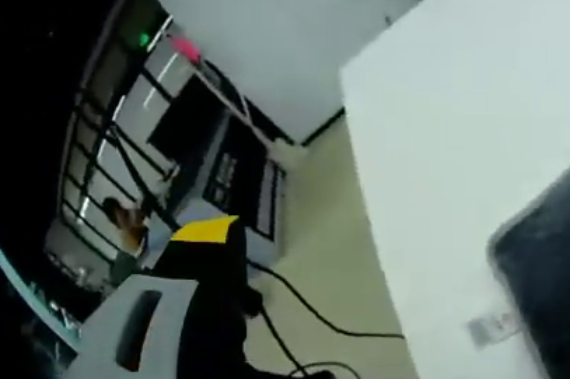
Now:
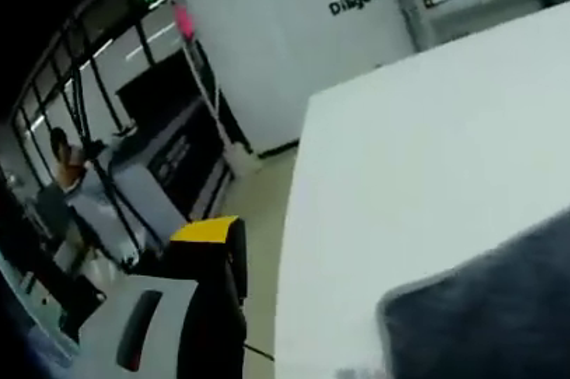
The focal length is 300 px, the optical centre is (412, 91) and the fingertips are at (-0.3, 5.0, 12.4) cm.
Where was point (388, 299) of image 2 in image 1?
[494, 242]
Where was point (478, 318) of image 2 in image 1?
out of view
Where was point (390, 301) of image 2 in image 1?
[496, 243]
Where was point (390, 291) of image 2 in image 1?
[494, 234]
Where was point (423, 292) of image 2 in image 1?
[522, 226]
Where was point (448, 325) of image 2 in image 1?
[553, 248]
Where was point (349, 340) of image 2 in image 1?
[470, 291]
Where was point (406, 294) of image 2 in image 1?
[508, 232]
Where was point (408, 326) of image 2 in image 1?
[517, 262]
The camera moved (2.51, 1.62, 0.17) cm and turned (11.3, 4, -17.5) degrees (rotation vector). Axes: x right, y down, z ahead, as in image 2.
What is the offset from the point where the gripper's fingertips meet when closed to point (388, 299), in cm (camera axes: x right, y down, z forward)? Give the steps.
Same point in image 1: (494, 242)
Lens distortion: too large to triangulate
Depth ~ 20.4 cm
Right of the camera ~ -2.0 cm
Down from the camera ~ 17.4 cm
Offset = (right, down, depth) - fingertips = (-2.0, 17.4, 20.4) - (-0.3, 5.0, 12.4) = (-1.7, 12.4, 8.0) cm
Would closing now pinch that exact spot? no
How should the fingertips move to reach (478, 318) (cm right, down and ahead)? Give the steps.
Same point in image 1: out of view, so can't triangulate
Depth ~ 17.1 cm
Right of the camera ~ 4.9 cm
Down from the camera ~ 16.9 cm
Offset = (right, down, depth) - fingertips = (4.9, 16.9, 17.1) - (-0.3, 5.0, 12.4) = (5.2, 11.9, 4.7) cm
Would closing now pinch that exact spot? no
